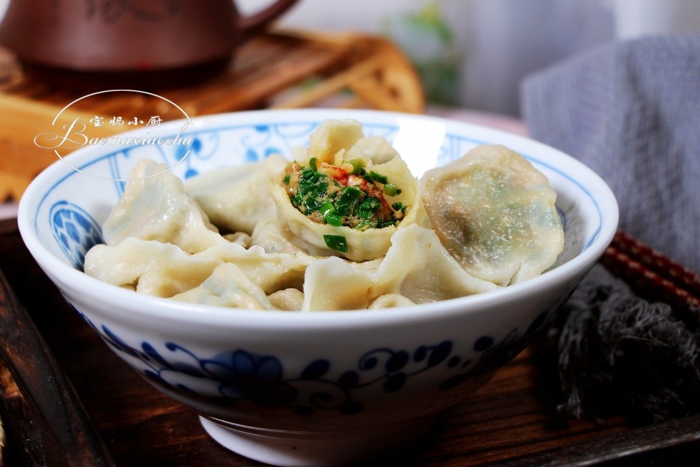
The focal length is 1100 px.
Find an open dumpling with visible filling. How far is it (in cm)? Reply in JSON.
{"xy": [346, 196], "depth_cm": 33.8}
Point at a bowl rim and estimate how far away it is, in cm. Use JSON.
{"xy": [315, 318], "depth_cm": 27.5}
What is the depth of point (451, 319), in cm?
28.3
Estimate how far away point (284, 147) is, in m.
0.426
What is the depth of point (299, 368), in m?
0.286
